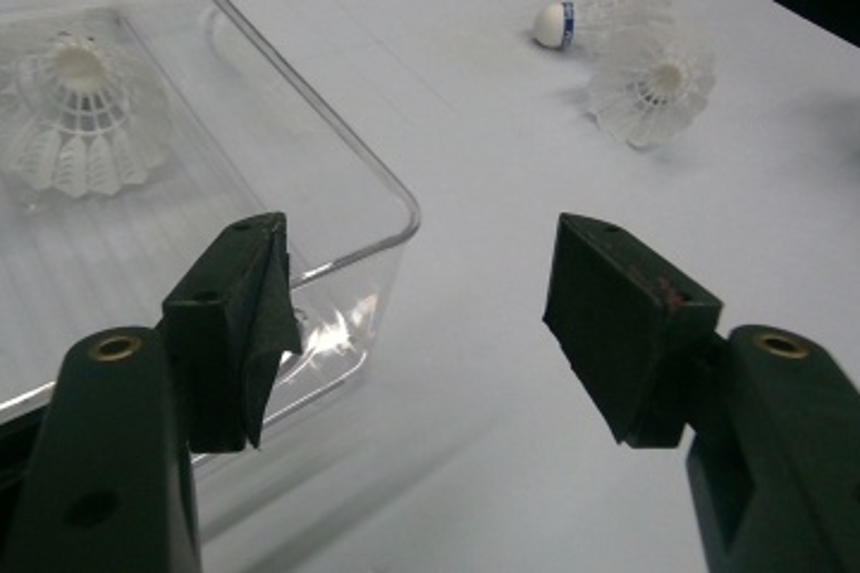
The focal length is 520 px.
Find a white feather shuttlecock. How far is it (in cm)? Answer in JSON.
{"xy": [653, 79], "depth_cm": 29.1}
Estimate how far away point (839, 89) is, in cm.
38.7
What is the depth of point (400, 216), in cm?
23.3
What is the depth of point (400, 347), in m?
0.194
